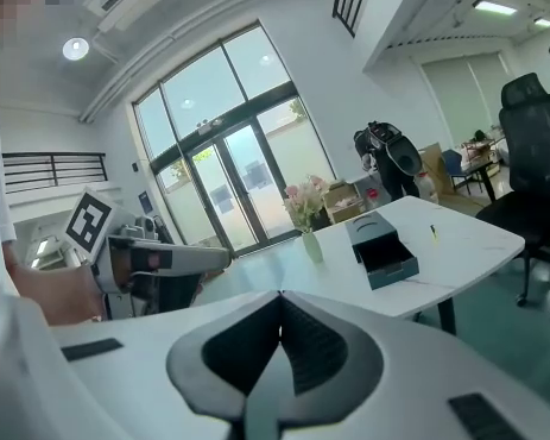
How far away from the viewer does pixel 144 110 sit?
10.789ft

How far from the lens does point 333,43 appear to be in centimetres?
221.4

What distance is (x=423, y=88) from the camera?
2.133 metres

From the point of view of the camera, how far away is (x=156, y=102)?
320.6 centimetres

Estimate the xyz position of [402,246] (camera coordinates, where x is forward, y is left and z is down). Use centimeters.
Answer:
(44.3, -35.9, 8.2)

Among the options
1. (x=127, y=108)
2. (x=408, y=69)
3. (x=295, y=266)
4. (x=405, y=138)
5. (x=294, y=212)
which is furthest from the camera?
(x=127, y=108)

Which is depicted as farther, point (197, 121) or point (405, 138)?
point (197, 121)

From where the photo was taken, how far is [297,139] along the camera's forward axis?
3.066 meters

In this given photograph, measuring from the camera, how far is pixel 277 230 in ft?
11.642

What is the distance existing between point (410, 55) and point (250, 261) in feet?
16.301

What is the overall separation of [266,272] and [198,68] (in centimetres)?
427.0

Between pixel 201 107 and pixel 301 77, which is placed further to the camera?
pixel 201 107

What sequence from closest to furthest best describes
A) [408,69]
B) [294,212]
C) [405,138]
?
1. [294,212]
2. [405,138]
3. [408,69]

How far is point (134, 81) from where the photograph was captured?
2814 mm

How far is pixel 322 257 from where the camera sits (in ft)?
2.210

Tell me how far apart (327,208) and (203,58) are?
4015 mm

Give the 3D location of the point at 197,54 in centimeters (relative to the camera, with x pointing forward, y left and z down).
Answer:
(280.1, 173.5, -353.7)

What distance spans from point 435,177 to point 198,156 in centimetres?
448.5

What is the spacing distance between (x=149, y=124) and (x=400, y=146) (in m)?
4.862

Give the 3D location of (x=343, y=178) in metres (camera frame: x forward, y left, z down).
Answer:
(2.728, -1.115, -0.656)

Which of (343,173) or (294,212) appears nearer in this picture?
(294,212)

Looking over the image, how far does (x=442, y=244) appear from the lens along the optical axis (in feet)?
1.313

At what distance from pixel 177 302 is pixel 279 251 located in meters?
3.062
